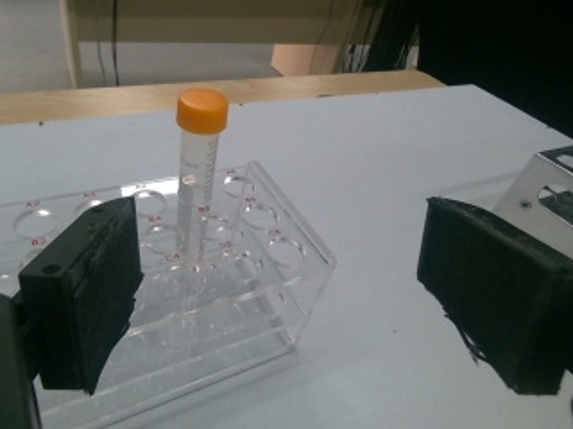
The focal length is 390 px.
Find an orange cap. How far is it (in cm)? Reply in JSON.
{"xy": [205, 102], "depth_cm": 15.7}
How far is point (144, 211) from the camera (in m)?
0.176
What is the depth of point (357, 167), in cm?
36.5
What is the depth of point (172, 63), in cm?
218.9
